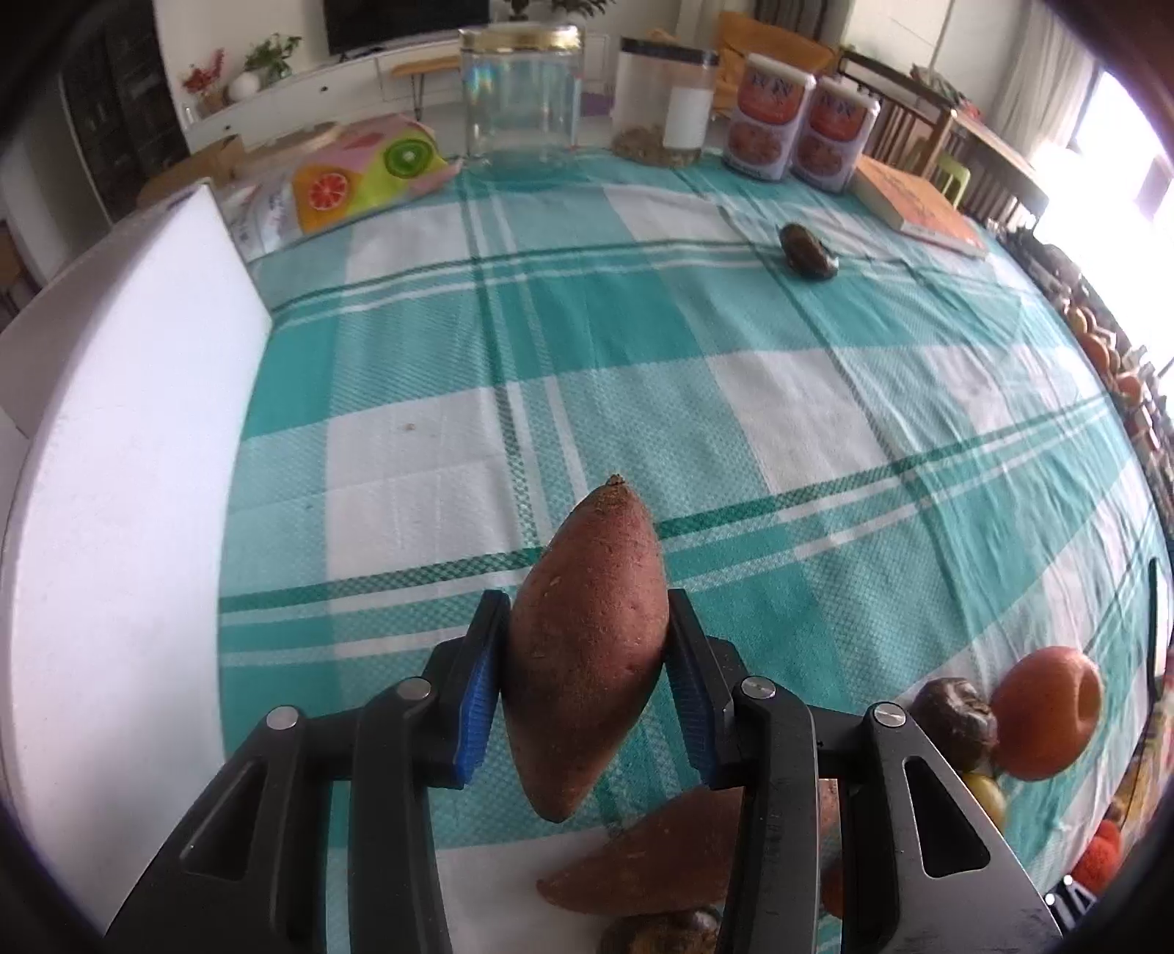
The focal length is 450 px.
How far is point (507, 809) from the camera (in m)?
0.118
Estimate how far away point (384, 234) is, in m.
0.244
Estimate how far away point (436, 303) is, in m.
0.215
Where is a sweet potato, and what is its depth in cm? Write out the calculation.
Location: (588, 621)
Endpoints: (508, 634), (660, 661)
Size in the image = sqrt((660 - 508)^2 + (661 - 634)^2) = 154 px
Real size: about 3.6 cm
Distance = focal length * real size / size in the image = 450 * 3.6 / 154 = 10.5 cm
